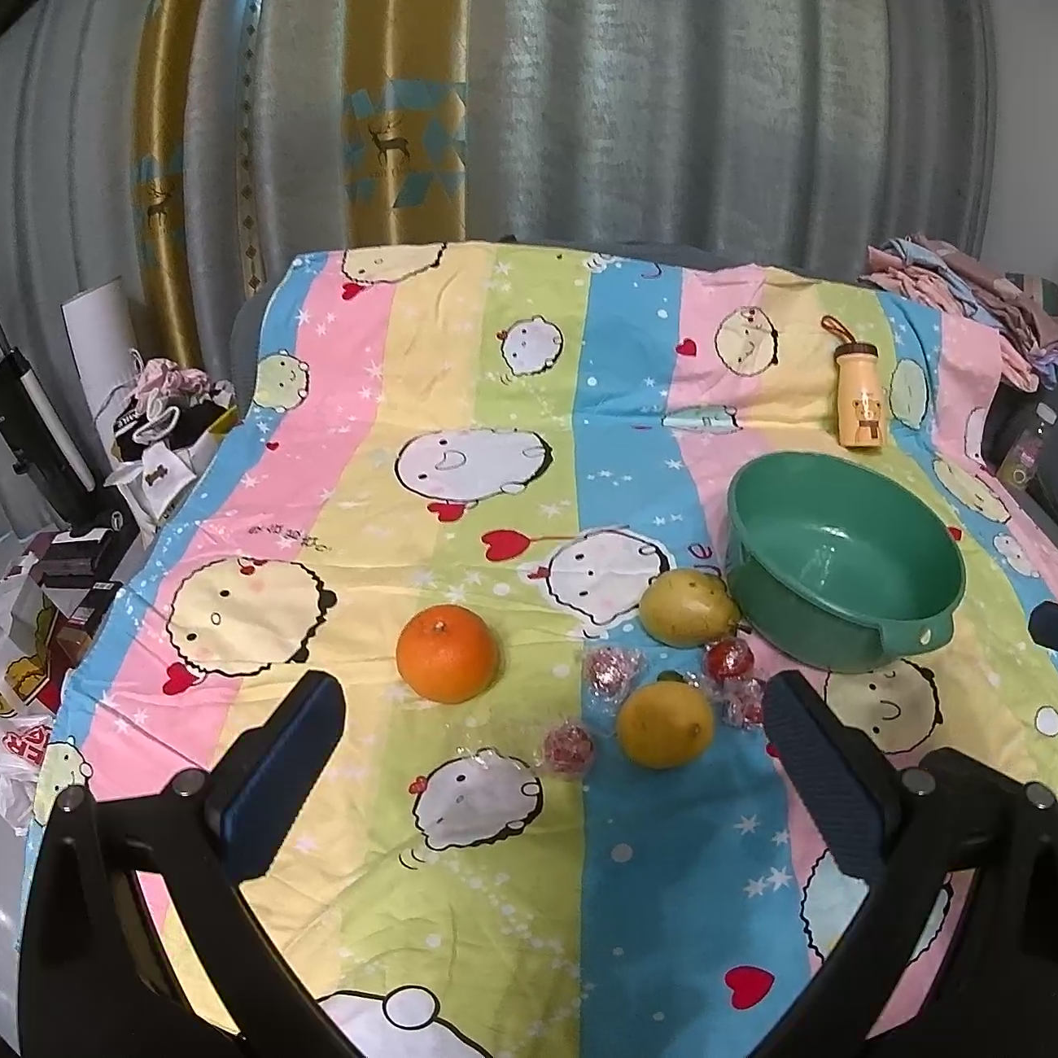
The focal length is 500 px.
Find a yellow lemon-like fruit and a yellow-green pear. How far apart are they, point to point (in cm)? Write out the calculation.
Yellow lemon-like fruit: at (666, 723), depth ≈ 24.9 cm
Yellow-green pear: at (686, 607), depth ≈ 31.5 cm
Gap in the image plane ≈ 5.9 cm
Depth gap = 31.5 - 24.9 = 6.6 cm
Total distance = √(gap in the image plane² + depth gap²) = √(5.9² + 6.6²) = 8.9 cm
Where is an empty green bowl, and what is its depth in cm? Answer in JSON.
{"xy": [843, 561], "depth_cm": 40.5}
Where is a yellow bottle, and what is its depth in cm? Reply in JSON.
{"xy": [861, 393], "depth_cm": 54.4}
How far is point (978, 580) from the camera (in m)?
0.387
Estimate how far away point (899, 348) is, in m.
0.591
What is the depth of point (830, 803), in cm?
7.2
